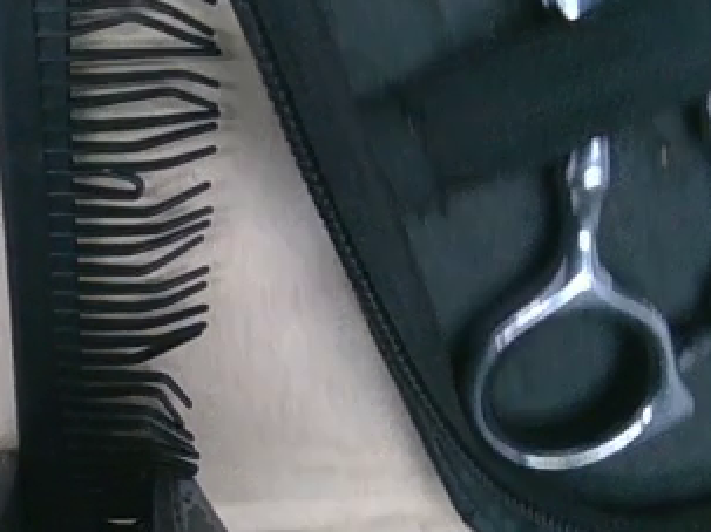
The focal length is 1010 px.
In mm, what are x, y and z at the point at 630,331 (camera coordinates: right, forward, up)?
(33, 133, -8)

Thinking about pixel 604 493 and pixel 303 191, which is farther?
pixel 604 493

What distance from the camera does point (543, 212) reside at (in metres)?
0.12

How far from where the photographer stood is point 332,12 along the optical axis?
0.346ft

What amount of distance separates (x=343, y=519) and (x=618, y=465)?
4.0 centimetres

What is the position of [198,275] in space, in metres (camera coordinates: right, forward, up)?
(-0.021, 0.129, -0.001)

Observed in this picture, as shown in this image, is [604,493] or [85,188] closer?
[85,188]

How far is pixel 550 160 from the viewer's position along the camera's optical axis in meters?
0.12

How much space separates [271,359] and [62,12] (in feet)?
0.18

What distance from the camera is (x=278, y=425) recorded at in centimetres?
14.4

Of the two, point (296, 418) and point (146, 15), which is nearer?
point (146, 15)

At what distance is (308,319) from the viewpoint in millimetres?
135

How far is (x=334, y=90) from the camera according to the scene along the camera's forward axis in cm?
10.7

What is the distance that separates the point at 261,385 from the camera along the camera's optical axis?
14.0 centimetres

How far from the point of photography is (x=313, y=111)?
0.352 feet

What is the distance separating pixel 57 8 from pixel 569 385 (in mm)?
79

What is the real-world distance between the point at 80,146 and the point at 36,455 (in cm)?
4.8

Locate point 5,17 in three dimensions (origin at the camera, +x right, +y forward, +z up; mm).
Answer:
(-38, 106, 27)

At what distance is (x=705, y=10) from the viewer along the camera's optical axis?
0.11 metres

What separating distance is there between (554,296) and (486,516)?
38 millimetres

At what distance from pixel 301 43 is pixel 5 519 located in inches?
2.66
